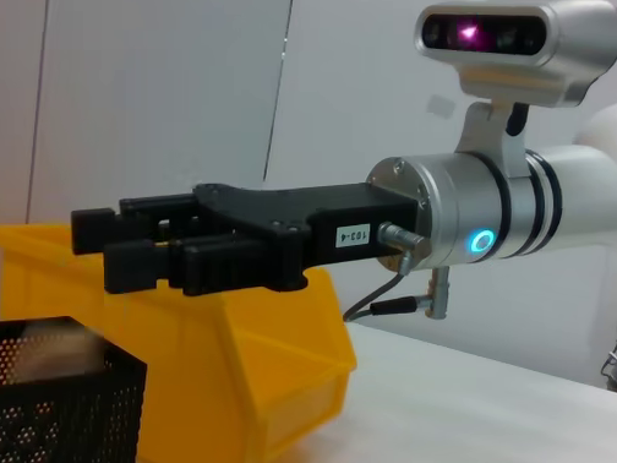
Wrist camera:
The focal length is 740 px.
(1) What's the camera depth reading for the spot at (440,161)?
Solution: 335 millimeters, roughly.
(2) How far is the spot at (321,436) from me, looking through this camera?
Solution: About 535 millimeters.
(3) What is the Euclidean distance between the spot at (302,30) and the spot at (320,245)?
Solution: Approximately 631 millimeters.
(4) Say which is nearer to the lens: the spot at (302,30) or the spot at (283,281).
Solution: The spot at (283,281) is the nearer one.
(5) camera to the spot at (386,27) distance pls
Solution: Depth: 861 millimeters.
